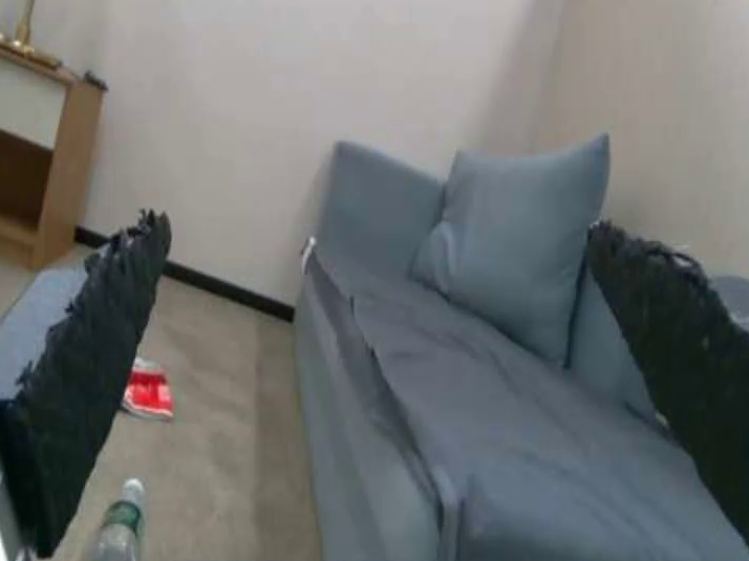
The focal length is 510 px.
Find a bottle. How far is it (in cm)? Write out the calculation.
Position in the image: (116, 537)
Edges: (98, 531), (141, 540)
Span in pixels = sqrt((141 - 98)^2 + (540 - 531)^2) = 44 px
True span ≈ 5.7 cm
Distance from the camera = focal length * true span / span in pixels = 510 * 5.7 / 44 = 66.1 cm
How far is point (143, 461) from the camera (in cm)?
94.5
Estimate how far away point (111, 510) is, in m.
0.71
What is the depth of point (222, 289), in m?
1.96
